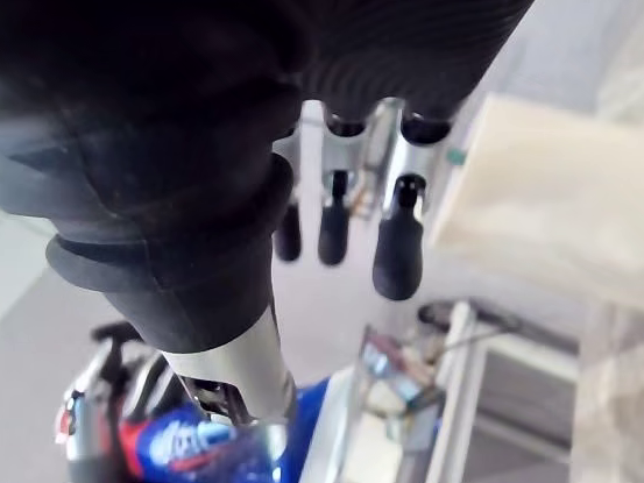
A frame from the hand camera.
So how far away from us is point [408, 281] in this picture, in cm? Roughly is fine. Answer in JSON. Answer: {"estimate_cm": 13}
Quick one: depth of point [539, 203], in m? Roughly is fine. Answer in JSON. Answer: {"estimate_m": 0.18}
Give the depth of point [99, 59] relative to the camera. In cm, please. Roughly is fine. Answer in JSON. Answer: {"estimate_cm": 4}
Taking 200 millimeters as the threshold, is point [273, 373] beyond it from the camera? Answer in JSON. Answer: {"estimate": false}
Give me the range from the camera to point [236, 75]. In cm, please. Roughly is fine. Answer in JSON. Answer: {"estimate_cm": 5}
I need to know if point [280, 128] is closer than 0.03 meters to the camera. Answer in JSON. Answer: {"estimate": false}
